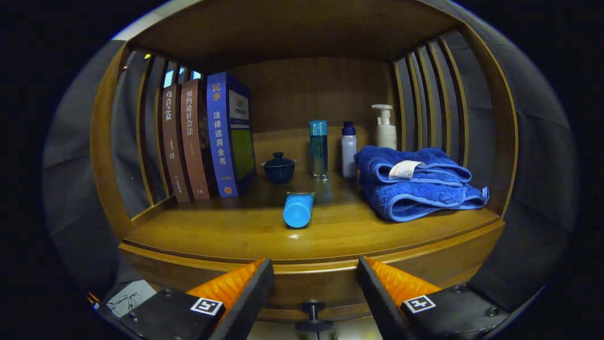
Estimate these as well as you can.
What's the camera depth reading for the point at (358,89), in inches? Digits only.
Answer: 17.3
What is the Euclidean distance between the tall blue bottle seen at (318,149) and the white bottle seen at (348,149), in inches? Digits only.
Answer: 2.5
Less than 10 inches from the camera: is that where the blue tube seen at (298,208) is? (yes/no)
Answer: Yes.
does the camera sit more than 20 inches from the white bottle seen at (348,149)
(yes/no)
Answer: No.
What's the camera depth reading for the tall blue bottle seen at (318,149), in inches? Digits only.
Answer: 14.9
